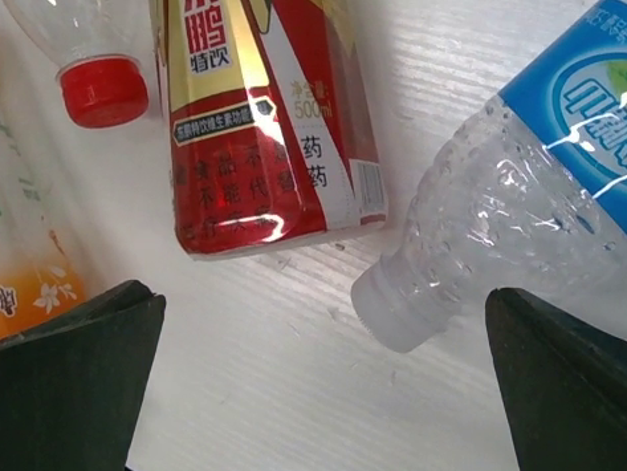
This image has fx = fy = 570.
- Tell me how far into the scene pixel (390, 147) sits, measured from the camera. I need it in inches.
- 8.8 inches
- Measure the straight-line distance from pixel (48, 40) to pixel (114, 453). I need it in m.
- 0.175 metres
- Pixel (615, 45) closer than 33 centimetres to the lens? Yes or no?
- Yes
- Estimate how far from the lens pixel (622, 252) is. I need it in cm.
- 14.9 centimetres
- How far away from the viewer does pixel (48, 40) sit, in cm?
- 22.9 centimetres
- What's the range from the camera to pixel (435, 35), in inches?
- 8.4 inches
